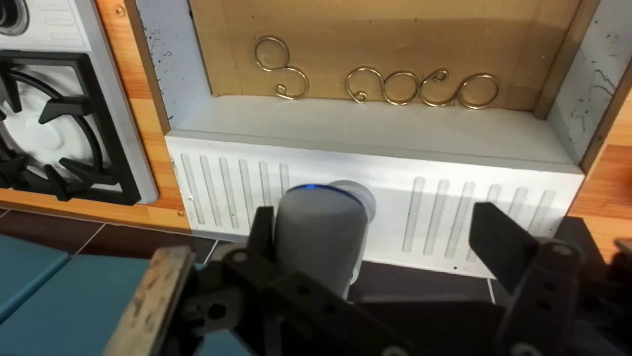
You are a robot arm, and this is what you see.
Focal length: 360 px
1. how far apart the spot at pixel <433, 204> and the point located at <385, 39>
13.2 centimeters
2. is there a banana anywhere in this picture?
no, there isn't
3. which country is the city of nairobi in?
nairobi is in kenya.
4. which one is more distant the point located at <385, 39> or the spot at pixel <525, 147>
the point located at <385, 39>
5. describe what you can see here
a white drawer with a grooved front is pulled open, with some curly metal wire pieces near the back of it. a grey rounded object sits in front of the drawer near the dark gripper. there's part of a stove with a black grate on the left, and wood-look surfaces on both sides.
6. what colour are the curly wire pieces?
gold or brassy
